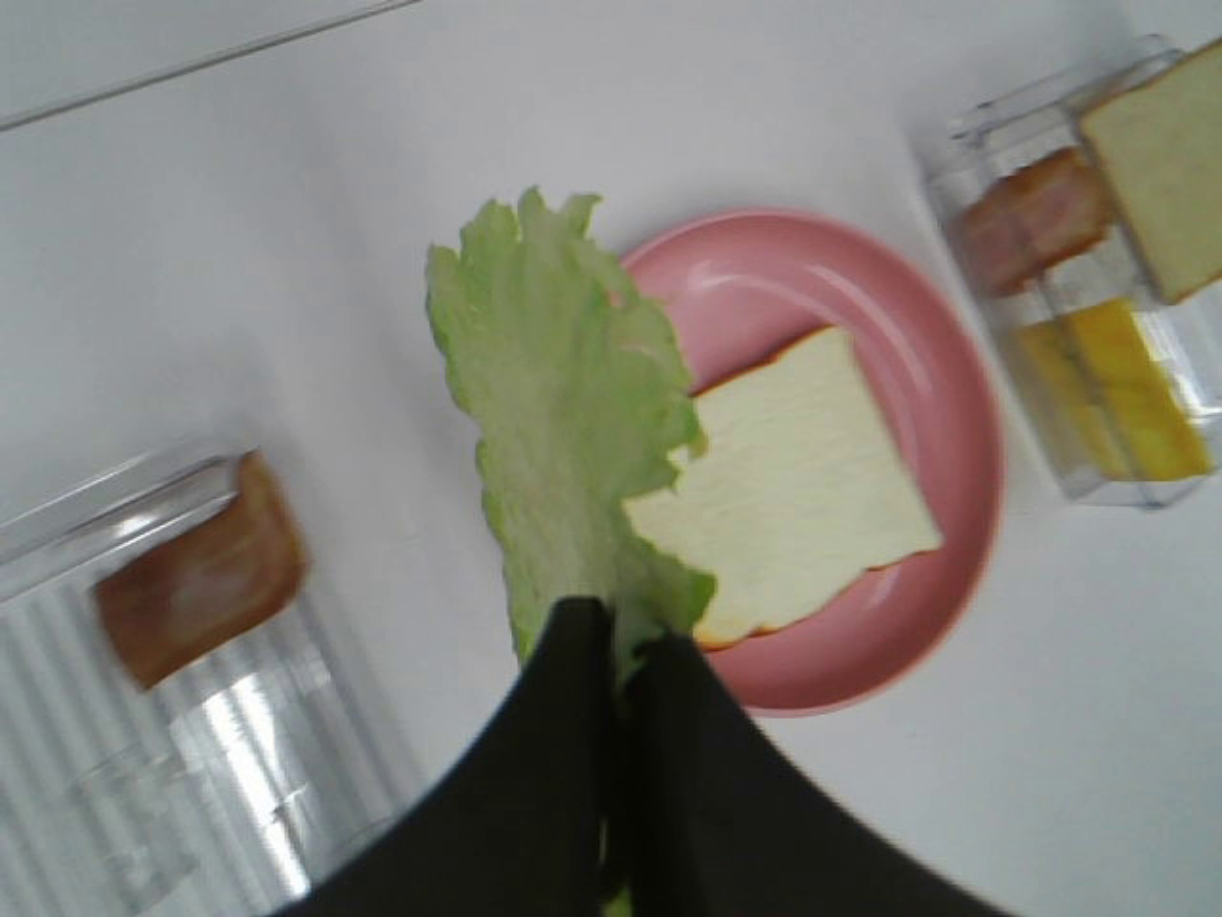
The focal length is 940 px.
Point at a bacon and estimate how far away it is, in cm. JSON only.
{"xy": [1045, 211], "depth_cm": 39.9}
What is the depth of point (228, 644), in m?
0.352
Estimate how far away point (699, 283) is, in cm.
41.3
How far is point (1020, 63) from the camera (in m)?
0.486
